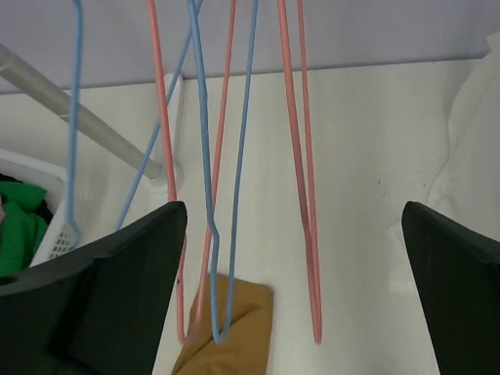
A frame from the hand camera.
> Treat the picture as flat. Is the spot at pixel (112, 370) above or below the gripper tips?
The spot at pixel (112, 370) appears below the gripper tips in the picture.
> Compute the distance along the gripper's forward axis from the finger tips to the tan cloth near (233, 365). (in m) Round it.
0.03 meters from the fingertips.
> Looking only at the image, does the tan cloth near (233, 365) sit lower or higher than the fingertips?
The tan cloth near (233, 365) is lower in the image.
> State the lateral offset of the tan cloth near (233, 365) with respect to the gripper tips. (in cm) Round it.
It comes to 8 centimeters left.
